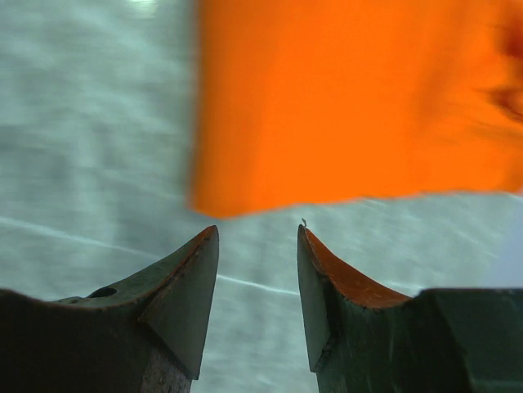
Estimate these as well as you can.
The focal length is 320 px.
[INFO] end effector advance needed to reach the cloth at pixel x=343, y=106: 10.6 cm
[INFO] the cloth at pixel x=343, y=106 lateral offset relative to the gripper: right 5.6 cm
